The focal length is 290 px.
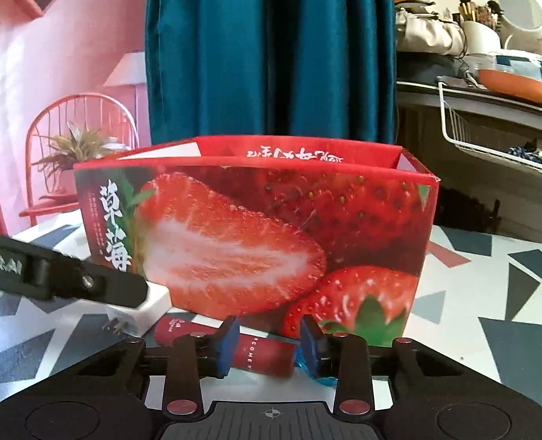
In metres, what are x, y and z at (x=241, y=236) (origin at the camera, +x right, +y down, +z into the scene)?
(-0.019, 0.011, 0.191)

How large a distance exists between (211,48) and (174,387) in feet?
1.731

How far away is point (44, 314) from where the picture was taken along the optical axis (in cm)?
21.5

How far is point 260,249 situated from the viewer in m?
0.189

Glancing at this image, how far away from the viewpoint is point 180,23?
443 mm

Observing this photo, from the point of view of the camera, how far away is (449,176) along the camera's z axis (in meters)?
0.890

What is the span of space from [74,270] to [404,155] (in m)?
0.321

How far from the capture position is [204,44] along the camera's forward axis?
44.9cm

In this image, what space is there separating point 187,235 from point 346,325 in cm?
12.8

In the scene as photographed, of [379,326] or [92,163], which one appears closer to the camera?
[379,326]

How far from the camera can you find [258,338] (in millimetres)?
179

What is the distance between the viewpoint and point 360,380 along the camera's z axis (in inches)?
2.43

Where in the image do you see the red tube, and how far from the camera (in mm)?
(263, 353), 167 mm

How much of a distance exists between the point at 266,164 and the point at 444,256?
29.0 cm

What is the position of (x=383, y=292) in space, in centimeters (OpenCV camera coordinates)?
(7.0, 4.3, 16.9)

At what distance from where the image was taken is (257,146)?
1.321ft

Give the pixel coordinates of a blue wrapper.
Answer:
(324, 381)

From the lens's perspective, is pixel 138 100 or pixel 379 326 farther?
pixel 138 100

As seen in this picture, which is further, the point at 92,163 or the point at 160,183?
the point at 92,163
